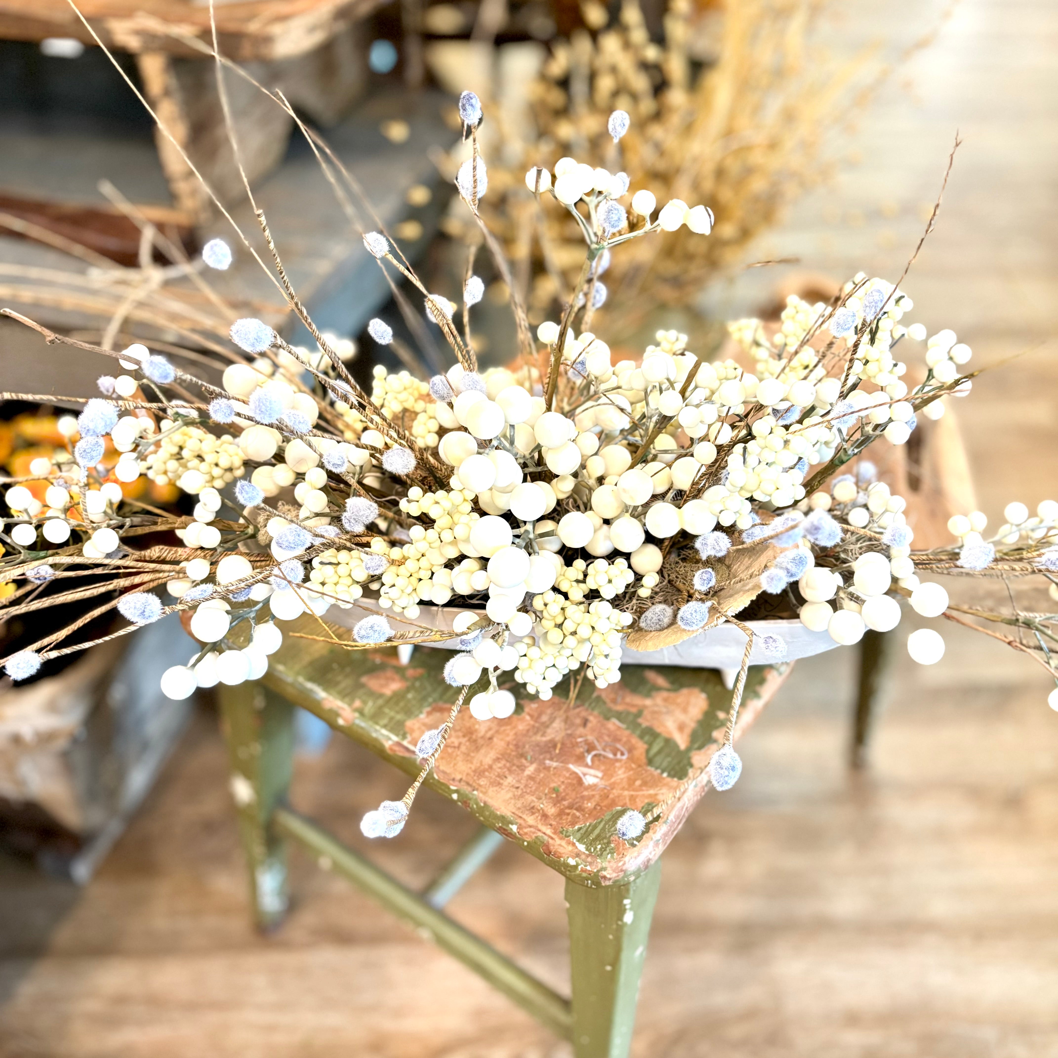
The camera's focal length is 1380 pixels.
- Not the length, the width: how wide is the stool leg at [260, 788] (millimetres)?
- Close to 45 mm.
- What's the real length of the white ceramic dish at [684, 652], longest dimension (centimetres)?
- Best guess, 30.3 cm.
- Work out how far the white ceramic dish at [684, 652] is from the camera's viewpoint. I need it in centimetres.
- Depth: 84.6 cm.
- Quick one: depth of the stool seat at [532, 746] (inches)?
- About 33.7 in from the camera.
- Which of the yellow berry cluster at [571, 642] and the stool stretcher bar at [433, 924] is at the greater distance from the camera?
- The more distant is the stool stretcher bar.
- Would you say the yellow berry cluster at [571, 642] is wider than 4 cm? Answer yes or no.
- yes
